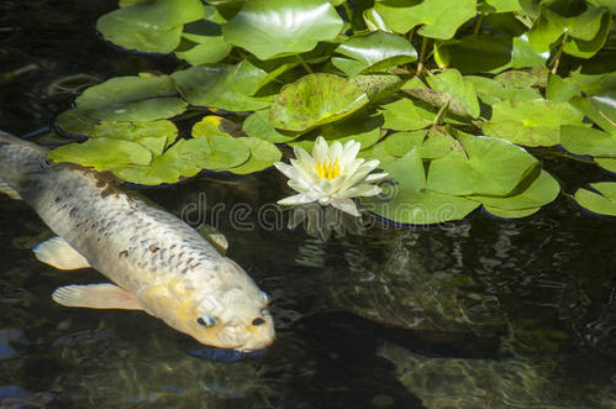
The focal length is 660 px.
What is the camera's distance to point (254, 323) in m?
2.36

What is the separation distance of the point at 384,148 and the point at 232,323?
1.26 metres

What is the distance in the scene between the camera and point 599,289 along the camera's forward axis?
2.66 m

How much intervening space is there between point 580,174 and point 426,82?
0.93m

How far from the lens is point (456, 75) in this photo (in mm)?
3380

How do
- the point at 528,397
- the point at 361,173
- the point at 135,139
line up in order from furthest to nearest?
1. the point at 135,139
2. the point at 361,173
3. the point at 528,397

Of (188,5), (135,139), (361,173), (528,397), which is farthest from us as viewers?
(188,5)

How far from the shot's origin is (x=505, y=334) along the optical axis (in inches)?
97.2

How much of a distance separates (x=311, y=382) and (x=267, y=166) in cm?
118

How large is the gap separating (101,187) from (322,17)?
1428 mm

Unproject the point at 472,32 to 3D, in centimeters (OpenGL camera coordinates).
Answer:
(102, 106, -406)

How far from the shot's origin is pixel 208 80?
3587mm

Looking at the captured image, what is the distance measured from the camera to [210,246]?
2656 millimetres

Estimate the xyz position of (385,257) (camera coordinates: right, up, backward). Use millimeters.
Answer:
(329, -225, -2789)

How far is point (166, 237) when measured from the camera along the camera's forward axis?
8.62 feet

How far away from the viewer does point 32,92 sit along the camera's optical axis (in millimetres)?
3722

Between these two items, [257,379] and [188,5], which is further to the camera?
[188,5]

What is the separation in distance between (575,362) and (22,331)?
201 cm

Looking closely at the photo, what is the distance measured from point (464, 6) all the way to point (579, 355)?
6.16 feet

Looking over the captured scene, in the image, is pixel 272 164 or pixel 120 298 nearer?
pixel 120 298

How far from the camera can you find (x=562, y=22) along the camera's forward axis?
3467 mm

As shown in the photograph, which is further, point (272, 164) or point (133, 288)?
point (272, 164)

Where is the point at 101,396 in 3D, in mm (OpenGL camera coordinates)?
(-688, -639, -2230)
